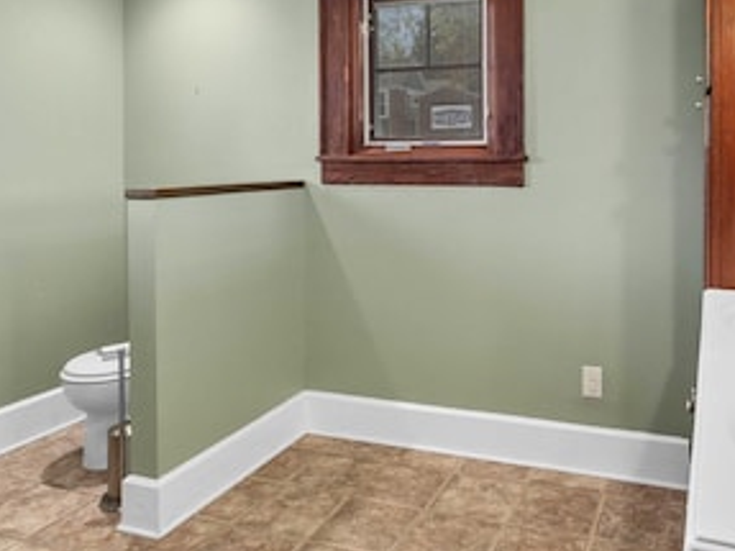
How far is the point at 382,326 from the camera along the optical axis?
3.05 m

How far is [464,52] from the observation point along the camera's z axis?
9.05ft

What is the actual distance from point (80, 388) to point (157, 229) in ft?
2.65

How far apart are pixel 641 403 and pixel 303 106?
1955 mm

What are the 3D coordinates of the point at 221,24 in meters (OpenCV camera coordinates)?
(-0.68, -1.22, 3.20)

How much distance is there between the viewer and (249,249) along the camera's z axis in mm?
2824

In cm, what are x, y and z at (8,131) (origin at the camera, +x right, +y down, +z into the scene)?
(-149, -64, 306)

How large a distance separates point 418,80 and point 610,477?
185 cm

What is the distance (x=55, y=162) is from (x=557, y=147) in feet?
7.46

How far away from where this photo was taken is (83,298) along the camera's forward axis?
3.45 m

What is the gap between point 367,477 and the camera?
2779mm

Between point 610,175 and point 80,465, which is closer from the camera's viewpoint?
point 610,175

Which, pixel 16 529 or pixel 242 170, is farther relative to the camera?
pixel 242 170

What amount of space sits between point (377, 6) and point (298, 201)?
96 cm

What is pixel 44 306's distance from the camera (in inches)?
130

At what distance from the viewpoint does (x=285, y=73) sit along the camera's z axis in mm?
3090

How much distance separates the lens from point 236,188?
2.70 m

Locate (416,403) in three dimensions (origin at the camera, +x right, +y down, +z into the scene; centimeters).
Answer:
(24, 55, 302)

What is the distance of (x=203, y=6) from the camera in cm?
323

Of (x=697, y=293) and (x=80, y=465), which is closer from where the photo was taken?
(x=697, y=293)

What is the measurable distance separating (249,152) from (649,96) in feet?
6.08
